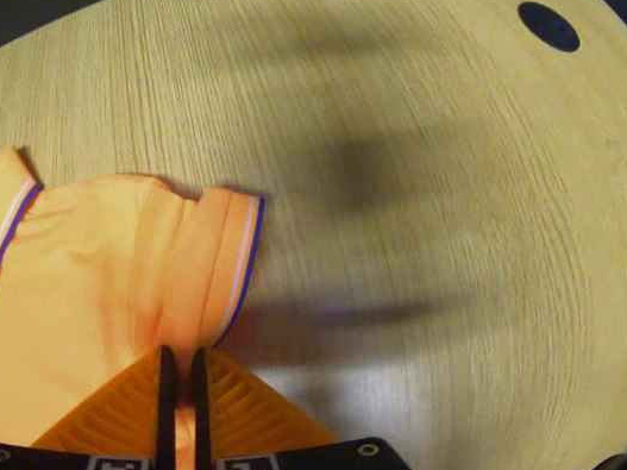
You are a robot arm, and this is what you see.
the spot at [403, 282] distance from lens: 16 cm
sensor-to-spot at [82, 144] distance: 18 cm
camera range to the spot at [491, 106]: 18 cm
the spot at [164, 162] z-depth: 18 cm
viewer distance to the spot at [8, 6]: 17 cm
